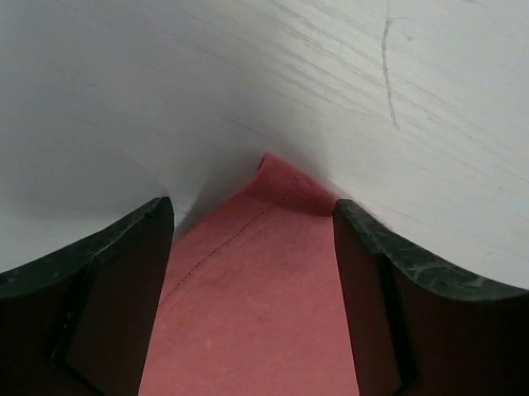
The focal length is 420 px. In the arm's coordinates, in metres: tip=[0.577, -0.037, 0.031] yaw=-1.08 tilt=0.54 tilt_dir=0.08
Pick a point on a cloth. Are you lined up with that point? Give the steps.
Cloth: pixel (249, 336)
Where the gripper would land: (247, 197)
Gap right in the image ≈ 0.000 m
Gap up in the image ≈ -0.072 m
Image right, in the arm's axes = (cos(yaw), sin(yaw)) = (cos(-1.08), sin(-1.08)) = (0.471, -0.882)
Image up, in the arm's axes = (-sin(yaw), cos(yaw)) = (0.882, 0.471)
Move = gap right × image right + gap up × image up = 0.000 × (0.471, -0.882) + (-0.072) × (0.882, 0.471) = (-0.064, -0.034) m
Target = tip + move = (0.577, -0.037) + (-0.064, -0.034) = (0.513, -0.071) m
Length of the move = √((-0.064)² + (-0.034)²) = 0.072 m
Lined up (within 0.02 m)? 0.072 ≥ 0.02, so no
